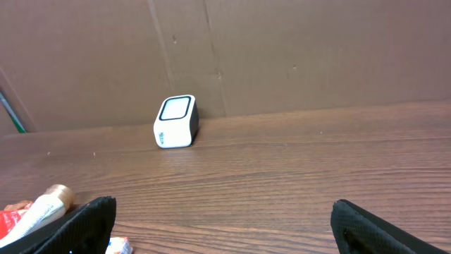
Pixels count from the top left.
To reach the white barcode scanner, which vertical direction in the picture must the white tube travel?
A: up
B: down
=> A
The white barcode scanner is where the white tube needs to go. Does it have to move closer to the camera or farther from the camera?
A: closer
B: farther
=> B
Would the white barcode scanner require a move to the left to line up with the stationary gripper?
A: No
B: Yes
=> A
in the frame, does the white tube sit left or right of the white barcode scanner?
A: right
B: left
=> B
